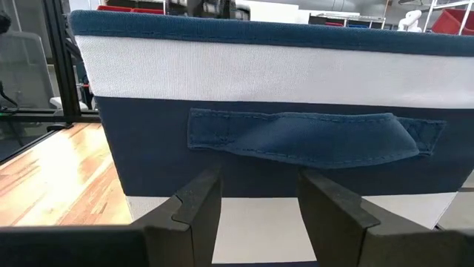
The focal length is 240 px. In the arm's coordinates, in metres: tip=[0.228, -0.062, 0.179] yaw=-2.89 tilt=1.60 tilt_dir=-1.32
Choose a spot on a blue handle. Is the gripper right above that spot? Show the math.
Blue handle: pixel (315, 138)
Spot straight below the gripper: (260, 175)
Gap right in the picture ≈ 0.024 m
Gap up in the picture ≈ 0.004 m
Picture right, in the arm's axes = (cos(yaw), sin(yaw)) = (cos(-2.89), sin(-2.89)) = (-0.969, -0.249)
Picture up, in the arm's axes = (-sin(yaw), cos(yaw)) = (0.249, -0.969)
Move = gap right × picture right + gap up × picture up = 0.024 × (-0.969, -0.249) + 0.004 × (0.249, -0.969) = (-0.022, -0.010) m
New position = tip + move = (0.228, -0.062) + (-0.022, -0.010) = (0.206, -0.072) m
Length of the move = √((-0.022)² + (-0.010)²) = 0.024 m
Lined up (within 0.02 m)? 0.024 ≥ 0.02, so no
